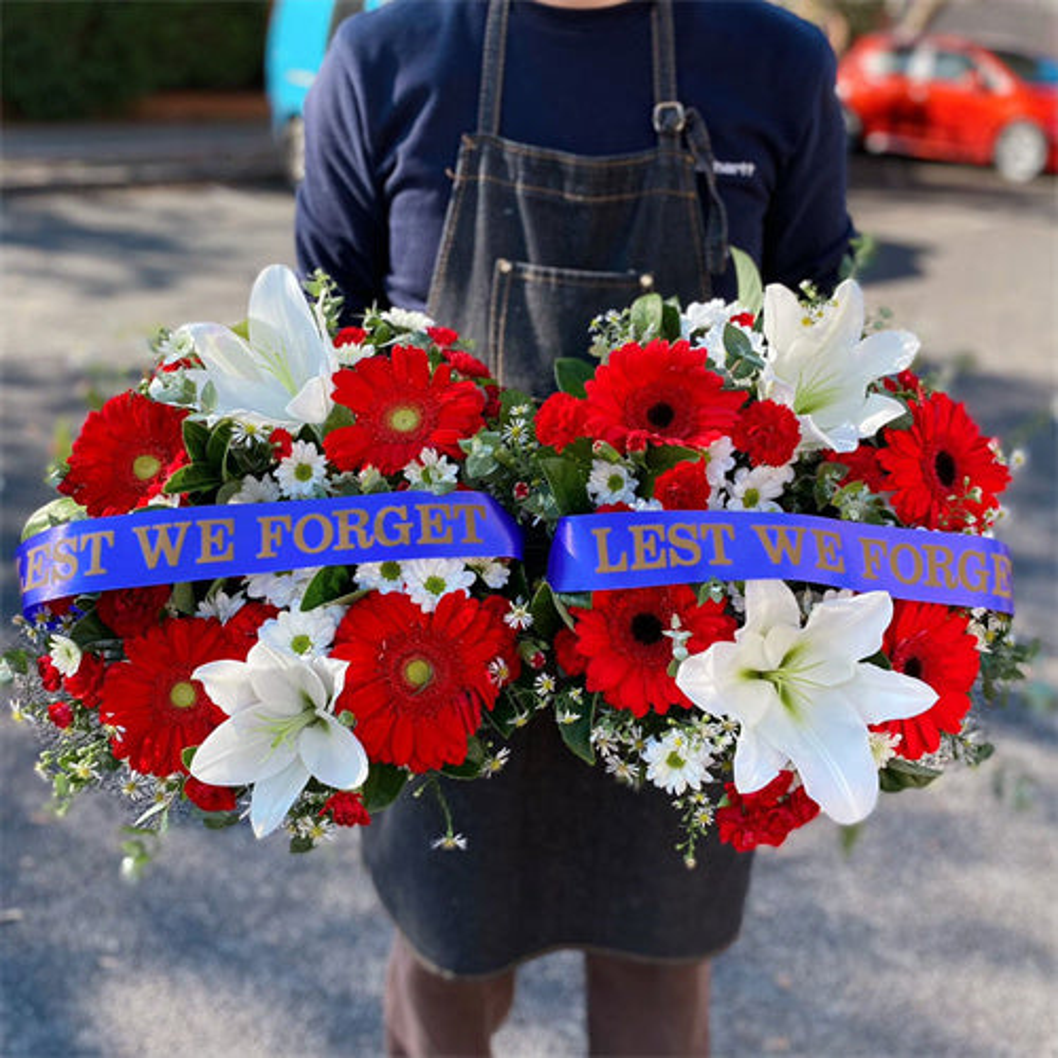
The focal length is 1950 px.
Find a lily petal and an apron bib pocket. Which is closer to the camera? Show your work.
Lily petal: at (889, 695), depth ≈ 117.7 cm
Apron bib pocket: at (549, 318), depth ≈ 149.4 cm
Comparison: 117.7 < 149.4
Closer: lily petal
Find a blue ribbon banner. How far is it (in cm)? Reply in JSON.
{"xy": [257, 542], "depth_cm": 121.3}
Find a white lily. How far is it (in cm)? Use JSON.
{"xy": [807, 695], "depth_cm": 119.0}
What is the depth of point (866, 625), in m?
1.177
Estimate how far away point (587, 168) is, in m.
1.479
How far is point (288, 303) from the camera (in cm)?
126.2
